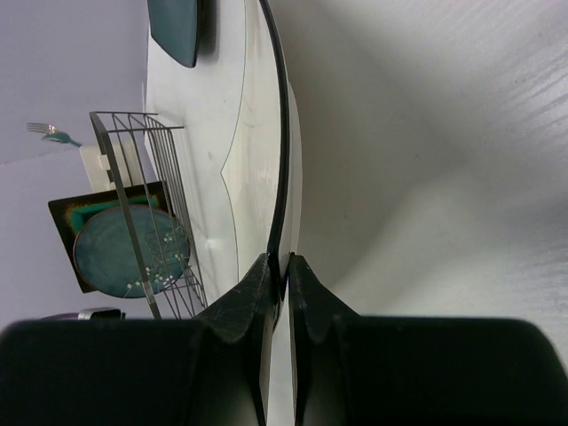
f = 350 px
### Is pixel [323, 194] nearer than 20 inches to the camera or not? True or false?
true

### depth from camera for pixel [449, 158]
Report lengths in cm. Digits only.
15.2

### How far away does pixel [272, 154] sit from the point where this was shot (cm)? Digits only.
29.7

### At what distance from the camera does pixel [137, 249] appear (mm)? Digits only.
520

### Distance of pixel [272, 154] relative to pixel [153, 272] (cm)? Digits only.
47.1

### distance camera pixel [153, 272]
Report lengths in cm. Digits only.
66.9

